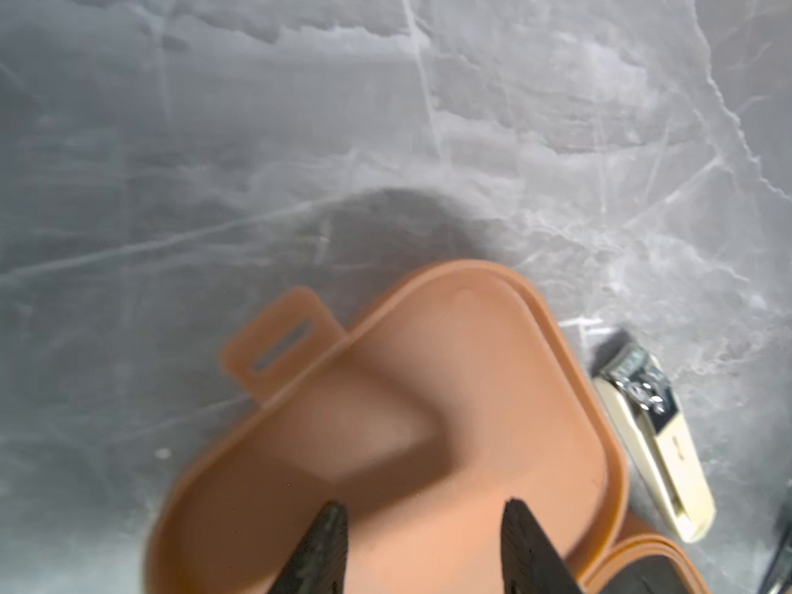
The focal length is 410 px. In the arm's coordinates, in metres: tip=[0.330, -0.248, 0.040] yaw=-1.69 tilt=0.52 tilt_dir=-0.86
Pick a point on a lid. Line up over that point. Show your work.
Lid: pixel (436, 402)
Where the gripper would land: (404, 476)
Offset right in the picture ≈ 0.009 m
Offset up in the picture ≈ 0.018 m
Picture right, in the arm's axes = (cos(yaw), sin(yaw)) = (cos(-1.69), sin(-1.69)) = (-0.119, -0.993)
Picture up, in the arm's axes = (-sin(yaw), cos(yaw)) = (0.993, -0.119)
Move = offset right × picture right + offset up × picture up = 0.009 × (-0.119, -0.993) + 0.018 × (0.993, -0.119) = (0.017, -0.011) m
Goal = tip + move = (0.330, -0.248) + (0.017, -0.011) = (0.347, -0.259) m
Distance to move = √(0.017² + (-0.011)²) = 0.02025 m
Already lined up (within 0.02 m)? 0.02025 ≥ 0.02, so no
